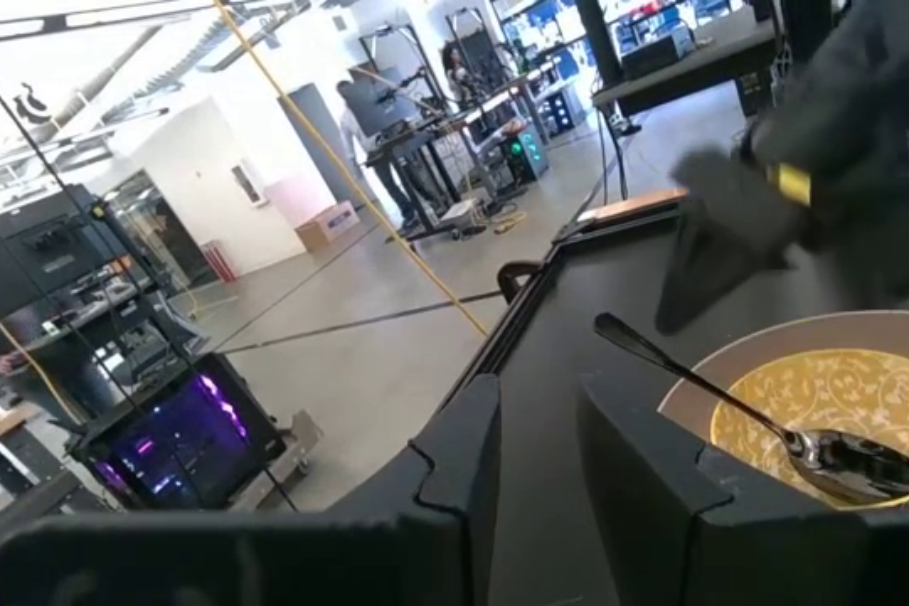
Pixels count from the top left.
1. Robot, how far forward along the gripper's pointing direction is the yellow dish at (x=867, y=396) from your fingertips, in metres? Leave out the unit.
0.180
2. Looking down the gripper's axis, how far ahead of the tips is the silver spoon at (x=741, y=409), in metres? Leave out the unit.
0.184
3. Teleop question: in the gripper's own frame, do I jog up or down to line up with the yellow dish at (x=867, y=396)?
down
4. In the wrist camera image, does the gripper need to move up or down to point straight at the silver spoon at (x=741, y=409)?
down
